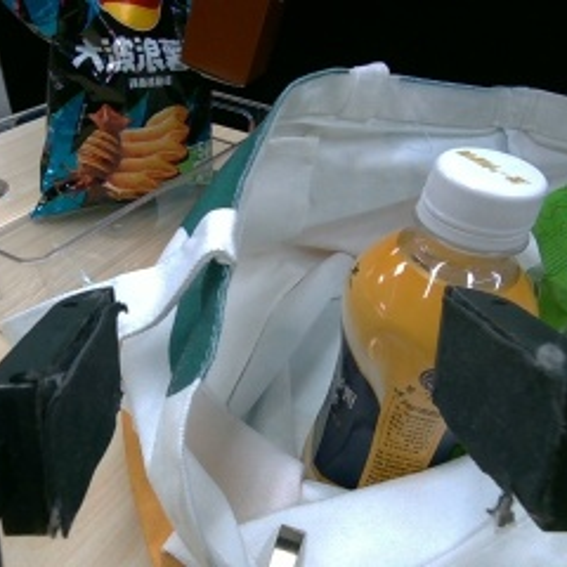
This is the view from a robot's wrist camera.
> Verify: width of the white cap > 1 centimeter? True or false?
true
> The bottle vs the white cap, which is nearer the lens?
In this photo, of the bottle and the white cap, the one closer to the camera is the white cap.
